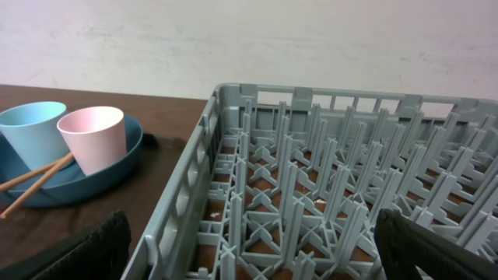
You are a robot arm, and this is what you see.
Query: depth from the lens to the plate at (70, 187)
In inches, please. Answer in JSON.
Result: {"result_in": 11.2}
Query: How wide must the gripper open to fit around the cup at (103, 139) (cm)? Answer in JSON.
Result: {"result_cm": 7.2}
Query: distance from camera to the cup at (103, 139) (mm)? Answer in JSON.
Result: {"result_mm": 309}
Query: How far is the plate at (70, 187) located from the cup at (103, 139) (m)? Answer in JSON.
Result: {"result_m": 0.065}
